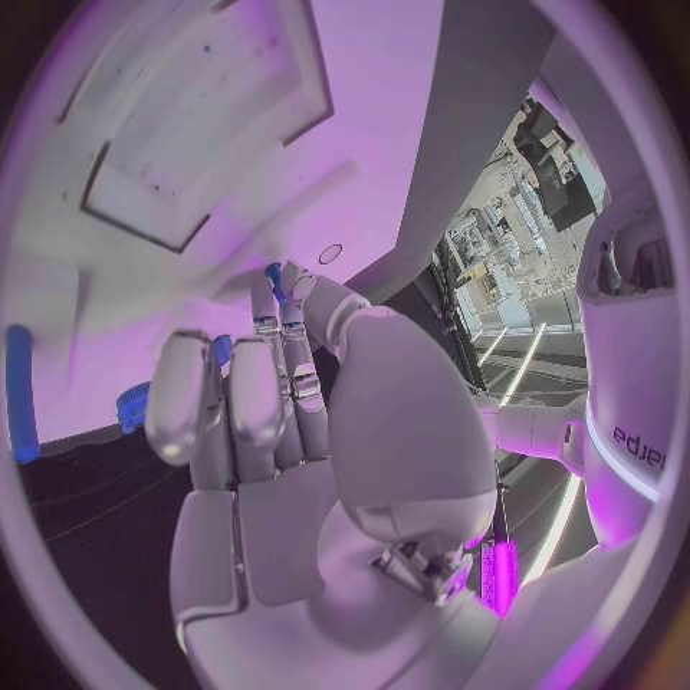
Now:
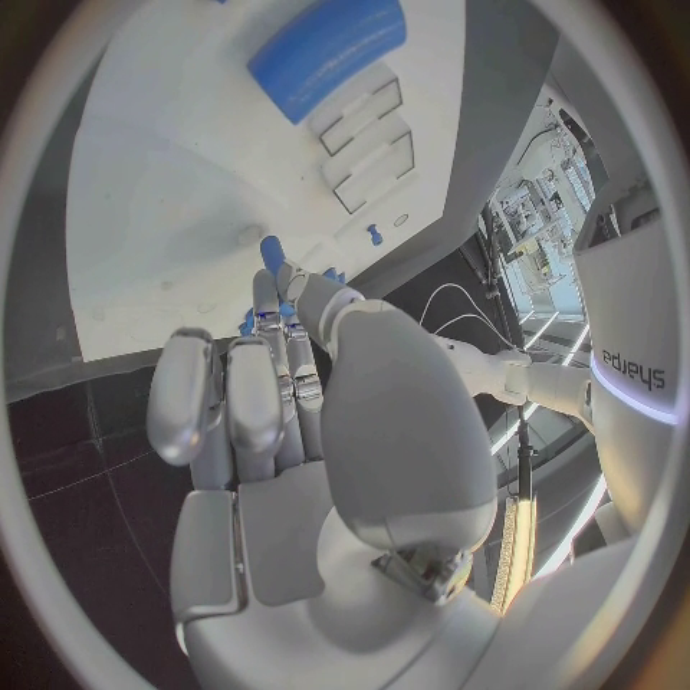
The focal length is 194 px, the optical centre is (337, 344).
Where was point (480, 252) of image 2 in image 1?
[435, 284]
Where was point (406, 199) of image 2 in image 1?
[336, 217]
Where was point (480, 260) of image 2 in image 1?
[435, 294]
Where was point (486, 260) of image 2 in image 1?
[441, 293]
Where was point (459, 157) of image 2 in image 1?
[429, 149]
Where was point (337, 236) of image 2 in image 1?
[210, 293]
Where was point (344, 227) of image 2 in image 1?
[218, 277]
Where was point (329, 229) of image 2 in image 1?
[188, 283]
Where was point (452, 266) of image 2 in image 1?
[404, 302]
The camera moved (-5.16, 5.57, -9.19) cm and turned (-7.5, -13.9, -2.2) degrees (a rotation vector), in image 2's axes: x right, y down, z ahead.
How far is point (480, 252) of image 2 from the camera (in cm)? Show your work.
In image 1: (435, 284)
Lens distortion: too large to triangulate
Estimated depth ≈ 62.4 cm
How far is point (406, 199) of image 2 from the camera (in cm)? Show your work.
In image 1: (336, 217)
Lens distortion: too large to triangulate
Estimated depth ≈ 19.9 cm
